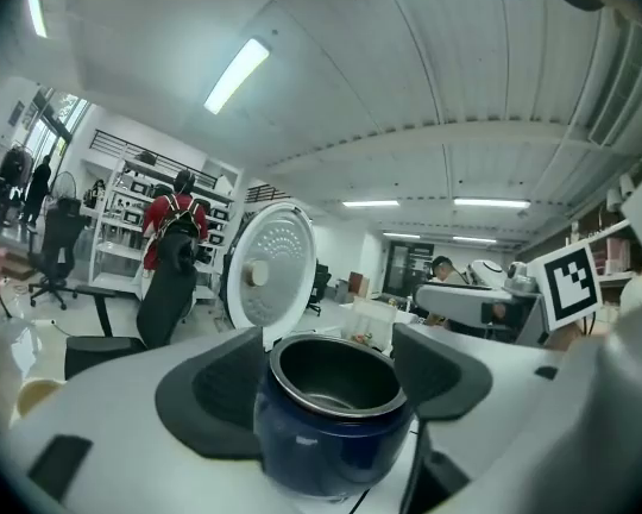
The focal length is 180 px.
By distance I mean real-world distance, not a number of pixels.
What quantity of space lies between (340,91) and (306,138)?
3.542 ft

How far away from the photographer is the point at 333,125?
2002 mm

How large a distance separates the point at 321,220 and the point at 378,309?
459.0 centimetres

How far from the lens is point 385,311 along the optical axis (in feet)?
5.200

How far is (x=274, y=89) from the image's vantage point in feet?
4.974

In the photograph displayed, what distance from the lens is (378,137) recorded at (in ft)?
6.529

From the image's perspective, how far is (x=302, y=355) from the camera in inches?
14.12

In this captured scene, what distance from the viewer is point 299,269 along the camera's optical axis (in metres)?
0.418

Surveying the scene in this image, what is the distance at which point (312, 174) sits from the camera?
3577 mm

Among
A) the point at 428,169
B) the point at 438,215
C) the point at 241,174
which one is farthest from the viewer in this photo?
the point at 438,215

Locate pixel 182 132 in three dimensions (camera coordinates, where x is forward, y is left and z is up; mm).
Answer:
(2229, 2415, 2061)

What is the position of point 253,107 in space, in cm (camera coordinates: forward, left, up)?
(184.0, 91.6, 193.9)

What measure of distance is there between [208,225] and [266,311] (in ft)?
10.118

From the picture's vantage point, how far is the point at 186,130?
2.253 meters

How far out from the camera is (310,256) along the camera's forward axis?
0.447 metres

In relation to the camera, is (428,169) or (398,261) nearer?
(428,169)

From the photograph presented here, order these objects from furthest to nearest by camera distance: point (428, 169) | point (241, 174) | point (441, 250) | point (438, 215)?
point (441, 250), point (438, 215), point (241, 174), point (428, 169)

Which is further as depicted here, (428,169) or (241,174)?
(241,174)

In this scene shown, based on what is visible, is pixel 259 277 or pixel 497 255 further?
pixel 497 255

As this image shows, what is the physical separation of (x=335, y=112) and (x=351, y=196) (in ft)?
8.955

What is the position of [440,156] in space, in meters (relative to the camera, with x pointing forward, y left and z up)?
(1.999, -1.687, 1.407)

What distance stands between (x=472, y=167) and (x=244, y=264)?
124.81 inches

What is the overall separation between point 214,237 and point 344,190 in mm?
2995
